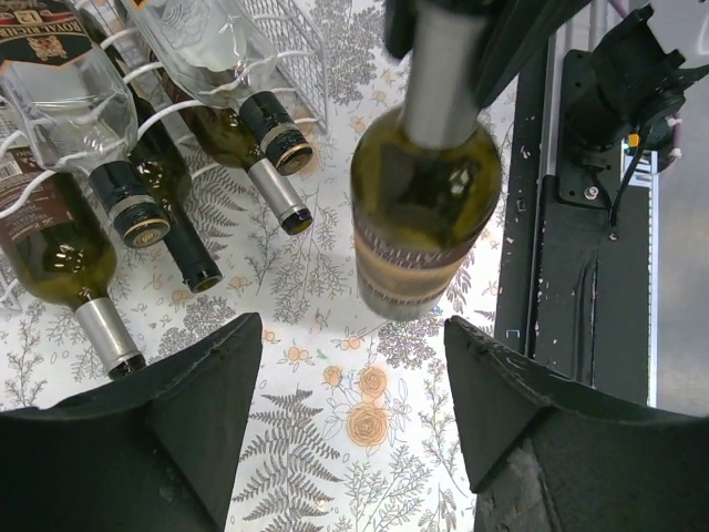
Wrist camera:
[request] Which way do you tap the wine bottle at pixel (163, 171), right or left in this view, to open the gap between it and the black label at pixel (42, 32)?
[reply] right
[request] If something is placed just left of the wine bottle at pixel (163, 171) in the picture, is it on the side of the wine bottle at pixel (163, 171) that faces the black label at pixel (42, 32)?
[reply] yes
